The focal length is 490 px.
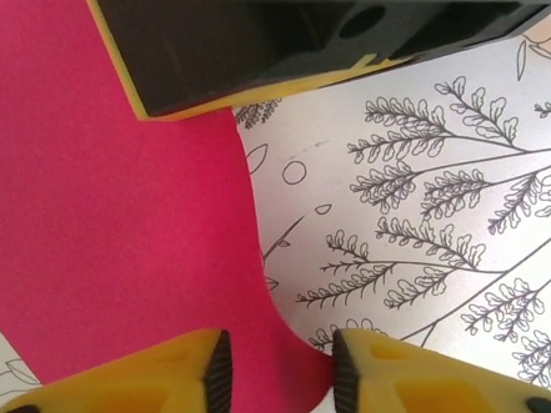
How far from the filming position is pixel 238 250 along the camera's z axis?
0.128 meters

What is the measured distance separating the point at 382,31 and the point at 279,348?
0.293 ft

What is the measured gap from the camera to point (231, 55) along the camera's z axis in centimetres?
5.9

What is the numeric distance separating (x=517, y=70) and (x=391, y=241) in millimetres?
52

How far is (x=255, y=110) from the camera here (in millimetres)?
125

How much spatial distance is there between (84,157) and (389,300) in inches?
3.49

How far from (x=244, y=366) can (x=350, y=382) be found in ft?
0.184

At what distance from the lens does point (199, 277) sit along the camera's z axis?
0.424 ft

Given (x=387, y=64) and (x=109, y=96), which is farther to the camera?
(x=109, y=96)

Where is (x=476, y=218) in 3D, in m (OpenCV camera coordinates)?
(0.050, 0.003, 0.120)

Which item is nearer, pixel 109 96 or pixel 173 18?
pixel 173 18

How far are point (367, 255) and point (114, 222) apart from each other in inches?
2.65

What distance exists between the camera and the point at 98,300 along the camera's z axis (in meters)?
0.133

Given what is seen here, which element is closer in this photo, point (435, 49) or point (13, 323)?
point (435, 49)

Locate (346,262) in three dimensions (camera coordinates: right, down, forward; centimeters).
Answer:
(1.8, 1.4, 12.6)

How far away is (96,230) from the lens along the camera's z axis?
0.132m

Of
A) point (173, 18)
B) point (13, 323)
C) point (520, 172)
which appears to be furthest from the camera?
point (13, 323)

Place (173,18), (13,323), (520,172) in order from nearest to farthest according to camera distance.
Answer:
(173,18) → (520,172) → (13,323)

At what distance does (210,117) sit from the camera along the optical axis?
0.411 feet

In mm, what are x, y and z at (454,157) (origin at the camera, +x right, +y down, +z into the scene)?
(44, -12, 120)

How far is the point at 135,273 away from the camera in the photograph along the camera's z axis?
0.131 m

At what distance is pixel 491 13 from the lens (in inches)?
2.65

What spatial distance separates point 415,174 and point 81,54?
0.093 m
